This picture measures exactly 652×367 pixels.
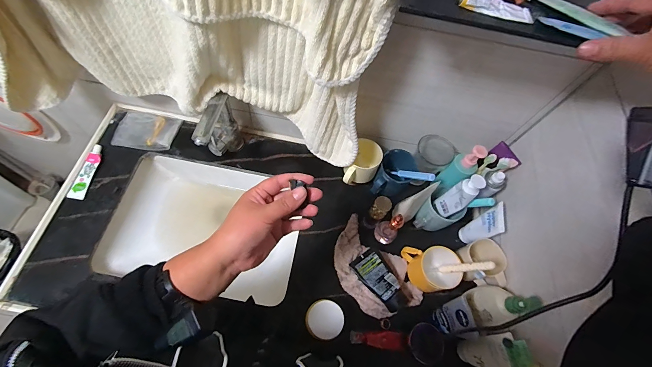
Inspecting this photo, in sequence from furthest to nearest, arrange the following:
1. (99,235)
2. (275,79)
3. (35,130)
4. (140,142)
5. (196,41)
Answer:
(35,130) → (140,142) → (99,235) → (275,79) → (196,41)

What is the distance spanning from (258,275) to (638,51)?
0.770m

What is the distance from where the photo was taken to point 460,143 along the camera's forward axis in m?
0.711

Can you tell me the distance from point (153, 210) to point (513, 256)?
86.2 cm

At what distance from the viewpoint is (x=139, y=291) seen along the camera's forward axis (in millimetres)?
325

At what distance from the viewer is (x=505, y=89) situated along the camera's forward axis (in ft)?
1.910

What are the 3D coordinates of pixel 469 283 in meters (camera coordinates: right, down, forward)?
(0.313, 0.219, 0.658)

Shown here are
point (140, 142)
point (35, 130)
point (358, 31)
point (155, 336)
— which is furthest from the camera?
point (35, 130)

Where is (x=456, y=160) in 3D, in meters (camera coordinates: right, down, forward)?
(0.289, -0.050, 0.665)

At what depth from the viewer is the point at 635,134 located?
272 mm

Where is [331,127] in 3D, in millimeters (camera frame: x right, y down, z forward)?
(11, -115, 609)

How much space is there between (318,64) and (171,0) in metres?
0.212

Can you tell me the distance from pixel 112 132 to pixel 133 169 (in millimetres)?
118

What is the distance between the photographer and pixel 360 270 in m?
0.625

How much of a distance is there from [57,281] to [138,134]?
370 mm

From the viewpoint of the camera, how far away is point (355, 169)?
678 mm

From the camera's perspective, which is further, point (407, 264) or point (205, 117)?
point (407, 264)

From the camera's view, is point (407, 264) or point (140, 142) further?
point (140, 142)

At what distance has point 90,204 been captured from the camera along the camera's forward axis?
67.4 cm

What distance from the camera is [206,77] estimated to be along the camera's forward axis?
1.845 feet

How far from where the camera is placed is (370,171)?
27.92 inches

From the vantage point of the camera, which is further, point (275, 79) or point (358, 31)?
point (275, 79)

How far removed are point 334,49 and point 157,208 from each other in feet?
2.150
